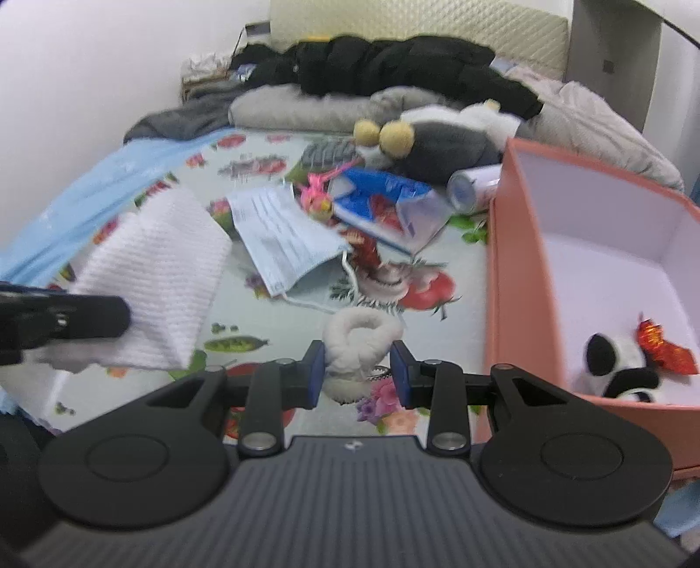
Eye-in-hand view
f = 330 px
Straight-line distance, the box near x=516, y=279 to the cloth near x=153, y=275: 23.0 cm.
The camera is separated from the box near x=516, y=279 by 21.3 cm.
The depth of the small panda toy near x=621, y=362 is 17.7 cm.
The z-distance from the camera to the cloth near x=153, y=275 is 14.3 cm.
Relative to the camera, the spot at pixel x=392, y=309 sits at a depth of 29.8 cm.
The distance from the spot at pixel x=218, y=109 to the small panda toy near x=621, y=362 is 100.8 cm.
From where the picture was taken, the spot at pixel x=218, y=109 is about 79.0 cm away.
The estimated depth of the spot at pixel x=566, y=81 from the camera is 143.7 cm.
